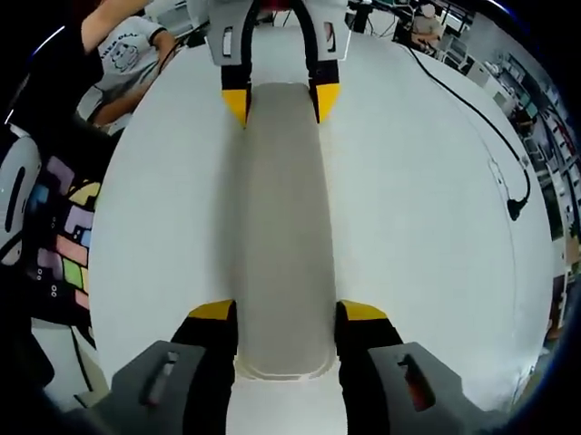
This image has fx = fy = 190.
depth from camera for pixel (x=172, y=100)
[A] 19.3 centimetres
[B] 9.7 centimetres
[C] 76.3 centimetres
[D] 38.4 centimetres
A
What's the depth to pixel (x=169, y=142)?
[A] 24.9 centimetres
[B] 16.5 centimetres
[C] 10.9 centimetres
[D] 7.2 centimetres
B
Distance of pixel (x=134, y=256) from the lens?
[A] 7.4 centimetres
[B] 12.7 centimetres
B
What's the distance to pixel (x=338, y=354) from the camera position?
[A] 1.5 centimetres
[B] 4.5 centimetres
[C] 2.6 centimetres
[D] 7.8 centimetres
D
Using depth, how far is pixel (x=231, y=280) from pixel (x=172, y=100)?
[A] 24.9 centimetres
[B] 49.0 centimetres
A
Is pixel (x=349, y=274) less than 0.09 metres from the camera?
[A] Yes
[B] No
B
